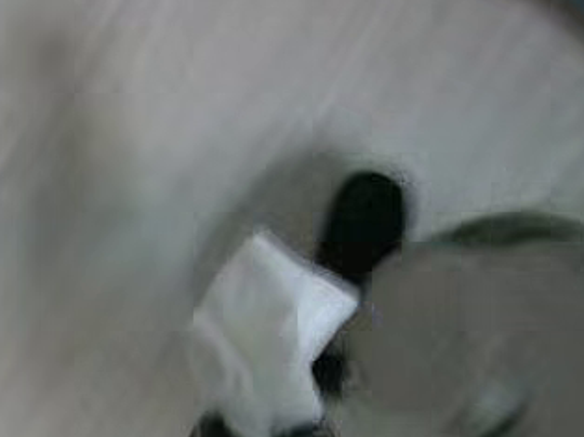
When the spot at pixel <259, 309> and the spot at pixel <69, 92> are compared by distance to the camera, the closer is the spot at pixel <259, 309>.
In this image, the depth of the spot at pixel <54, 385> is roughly 58.1 centimeters.
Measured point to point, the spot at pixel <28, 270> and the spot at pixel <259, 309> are 51.1 centimeters apart.
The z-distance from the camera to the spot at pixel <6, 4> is 56.1 centimeters.
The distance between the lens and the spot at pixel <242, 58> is 58.9 centimeters.
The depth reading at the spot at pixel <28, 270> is 57.2 centimeters.
